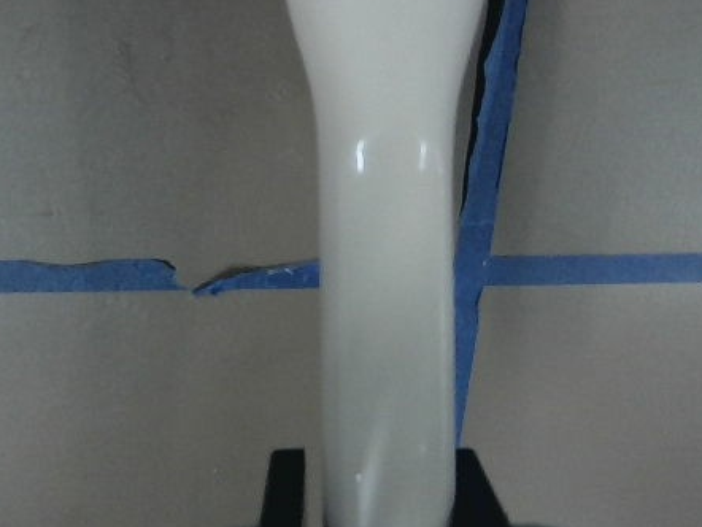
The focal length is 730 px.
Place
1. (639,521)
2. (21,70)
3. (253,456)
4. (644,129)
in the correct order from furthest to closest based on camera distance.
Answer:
1. (639,521)
2. (253,456)
3. (644,129)
4. (21,70)

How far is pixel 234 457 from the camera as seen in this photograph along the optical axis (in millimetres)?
235

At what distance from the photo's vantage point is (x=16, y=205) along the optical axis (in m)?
0.186

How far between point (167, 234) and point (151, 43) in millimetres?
51

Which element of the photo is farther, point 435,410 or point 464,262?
point 464,262

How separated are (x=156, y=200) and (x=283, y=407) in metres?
0.078

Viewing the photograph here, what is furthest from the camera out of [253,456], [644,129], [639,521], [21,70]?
[639,521]

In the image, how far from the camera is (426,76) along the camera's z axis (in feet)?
0.421

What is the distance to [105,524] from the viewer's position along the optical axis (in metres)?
0.242

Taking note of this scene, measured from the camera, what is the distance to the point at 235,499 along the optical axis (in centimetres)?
24.4

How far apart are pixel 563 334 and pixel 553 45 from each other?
89 millimetres

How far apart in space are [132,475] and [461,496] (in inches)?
5.18

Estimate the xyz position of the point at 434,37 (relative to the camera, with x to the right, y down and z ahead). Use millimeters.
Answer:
(15, -40, 127)

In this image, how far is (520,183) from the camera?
0.200 m

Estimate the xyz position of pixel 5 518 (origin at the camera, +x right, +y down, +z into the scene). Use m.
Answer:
(-0.111, 0.082, 0.236)

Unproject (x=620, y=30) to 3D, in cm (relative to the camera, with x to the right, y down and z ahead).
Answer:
(6.7, -5.8, 18.3)

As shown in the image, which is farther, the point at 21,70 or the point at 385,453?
the point at 21,70

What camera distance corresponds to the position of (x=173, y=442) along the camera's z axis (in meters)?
0.229

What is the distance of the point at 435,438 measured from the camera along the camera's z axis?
0.137m

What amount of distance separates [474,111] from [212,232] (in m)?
0.076

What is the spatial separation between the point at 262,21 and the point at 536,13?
6.7 cm

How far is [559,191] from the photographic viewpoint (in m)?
0.203

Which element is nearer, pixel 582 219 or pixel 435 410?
pixel 435 410
